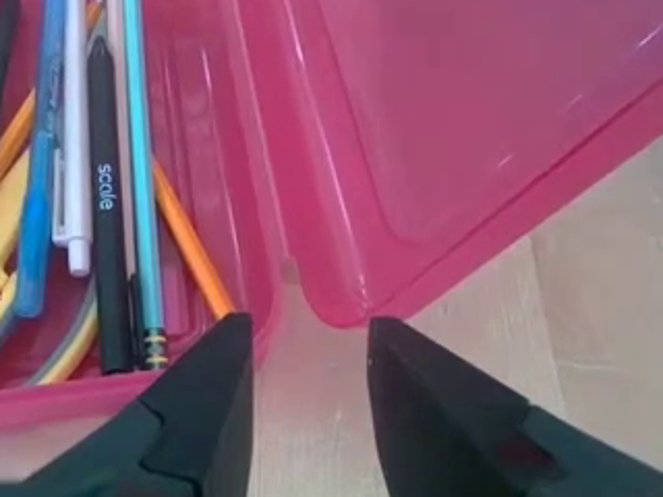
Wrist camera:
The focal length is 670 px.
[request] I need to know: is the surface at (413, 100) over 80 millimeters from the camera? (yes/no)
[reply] Yes.
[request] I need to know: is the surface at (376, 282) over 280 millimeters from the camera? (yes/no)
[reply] No.
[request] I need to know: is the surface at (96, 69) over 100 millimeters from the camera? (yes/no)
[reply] Yes.
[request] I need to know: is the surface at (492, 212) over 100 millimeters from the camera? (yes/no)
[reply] Yes.
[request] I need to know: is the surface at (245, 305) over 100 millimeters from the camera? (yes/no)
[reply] Yes.
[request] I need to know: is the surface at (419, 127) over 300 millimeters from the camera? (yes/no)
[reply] No.
